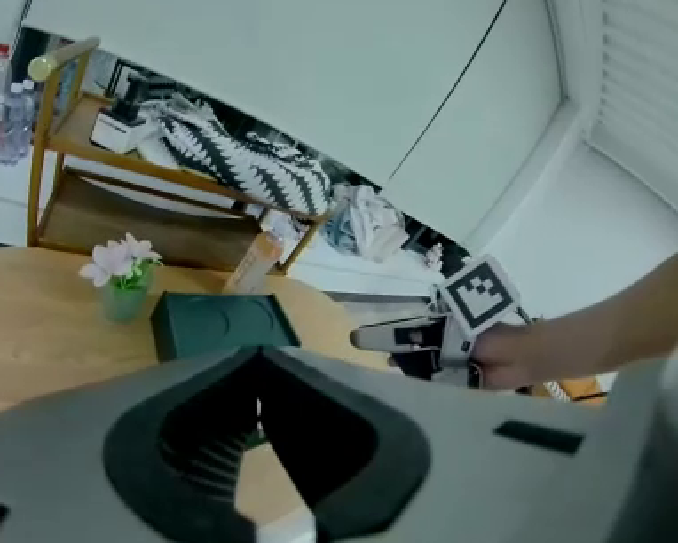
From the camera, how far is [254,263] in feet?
1.737

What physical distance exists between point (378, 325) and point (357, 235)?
1093mm

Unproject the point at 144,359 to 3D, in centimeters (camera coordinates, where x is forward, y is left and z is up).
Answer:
(35.7, 29.8, -15.7)

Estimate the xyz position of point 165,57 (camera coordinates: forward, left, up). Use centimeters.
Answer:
(52.7, 48.8, 64.1)

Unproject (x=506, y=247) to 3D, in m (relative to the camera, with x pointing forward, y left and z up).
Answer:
(3.340, -2.126, 0.231)

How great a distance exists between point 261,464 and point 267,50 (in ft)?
3.599

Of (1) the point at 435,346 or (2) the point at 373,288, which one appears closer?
(1) the point at 435,346

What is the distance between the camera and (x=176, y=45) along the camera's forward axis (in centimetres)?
51.8

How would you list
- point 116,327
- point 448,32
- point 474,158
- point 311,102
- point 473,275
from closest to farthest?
point 473,275, point 116,327, point 311,102, point 448,32, point 474,158

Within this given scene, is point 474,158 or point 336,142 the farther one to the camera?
point 474,158

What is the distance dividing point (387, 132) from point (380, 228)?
0.508 metres

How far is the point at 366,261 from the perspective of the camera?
1642mm

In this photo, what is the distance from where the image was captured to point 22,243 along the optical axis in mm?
475

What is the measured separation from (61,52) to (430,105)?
5.047 ft

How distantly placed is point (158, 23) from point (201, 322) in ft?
2.760

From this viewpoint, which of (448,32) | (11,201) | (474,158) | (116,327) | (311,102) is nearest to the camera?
(116,327)

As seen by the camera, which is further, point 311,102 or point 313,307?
point 311,102

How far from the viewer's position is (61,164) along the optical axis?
396 millimetres

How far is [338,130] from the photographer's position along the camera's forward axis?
3.582 ft

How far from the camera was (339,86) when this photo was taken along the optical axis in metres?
0.933

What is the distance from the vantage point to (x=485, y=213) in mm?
2719

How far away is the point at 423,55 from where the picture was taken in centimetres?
102.9

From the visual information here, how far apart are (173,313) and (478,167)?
90.11 inches
